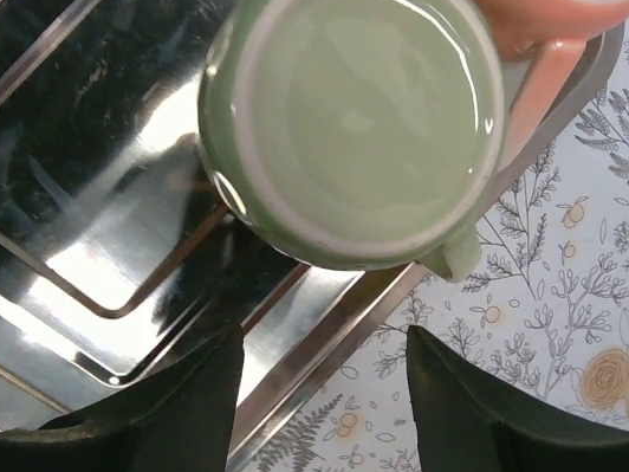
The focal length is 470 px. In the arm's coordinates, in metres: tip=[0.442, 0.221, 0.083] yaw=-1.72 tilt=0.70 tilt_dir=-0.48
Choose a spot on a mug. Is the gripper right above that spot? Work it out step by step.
Mug: at (352, 108)
Going straight down, the gripper lands at: (287, 285)
Error right in the image ≈ 0.000 m
Error up in the image ≈ 0.066 m
Image right, in the arm's axes = (cos(yaw), sin(yaw)) = (cos(-1.72), sin(-1.72)) = (-0.149, -0.989)
Image up, in the arm's axes = (-sin(yaw), cos(yaw)) = (0.989, -0.149)
Move = error right × image right + error up × image up = 0.000 × (-0.149, -0.989) + 0.066 × (0.989, -0.149) = (0.065, -0.010) m
Target = tip + move = (0.442, 0.221) + (0.065, -0.010) = (0.507, 0.211) m
Length of the move = √(0.065² + (-0.010)²) = 0.066 m
Lined up (within 0.02 m)? 0.066 ≥ 0.02, so no
